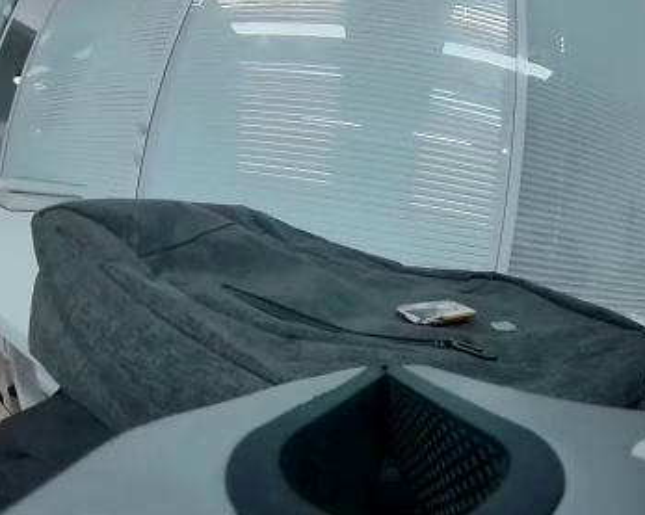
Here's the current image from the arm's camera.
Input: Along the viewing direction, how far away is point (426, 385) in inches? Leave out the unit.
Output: 3.4
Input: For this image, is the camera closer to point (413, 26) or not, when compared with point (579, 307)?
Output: No
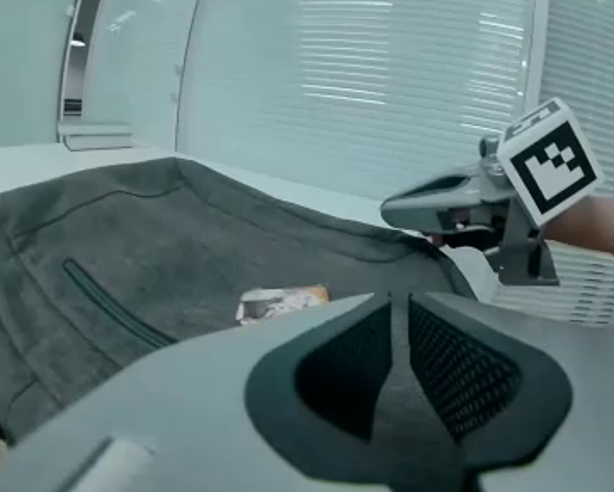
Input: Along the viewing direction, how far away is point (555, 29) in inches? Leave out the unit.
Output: 9.7
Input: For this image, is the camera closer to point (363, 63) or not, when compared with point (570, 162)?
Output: No
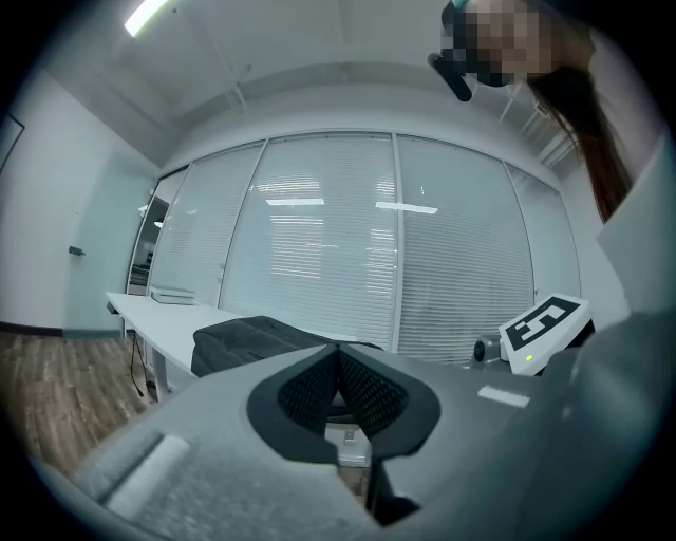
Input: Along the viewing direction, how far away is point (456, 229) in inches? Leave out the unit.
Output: 34.4
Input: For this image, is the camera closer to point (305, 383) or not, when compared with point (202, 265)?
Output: Yes
